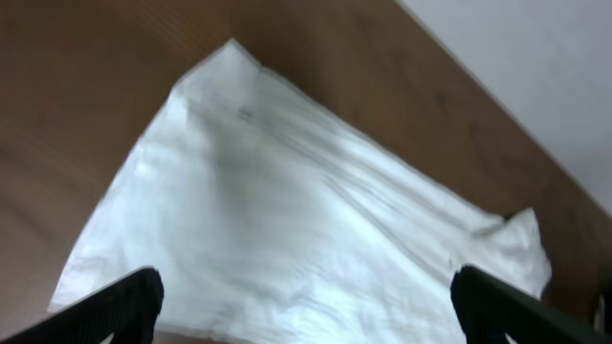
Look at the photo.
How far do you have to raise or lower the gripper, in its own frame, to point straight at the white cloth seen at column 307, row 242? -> down: 7.5 inches
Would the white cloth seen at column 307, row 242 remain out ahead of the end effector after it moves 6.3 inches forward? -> yes
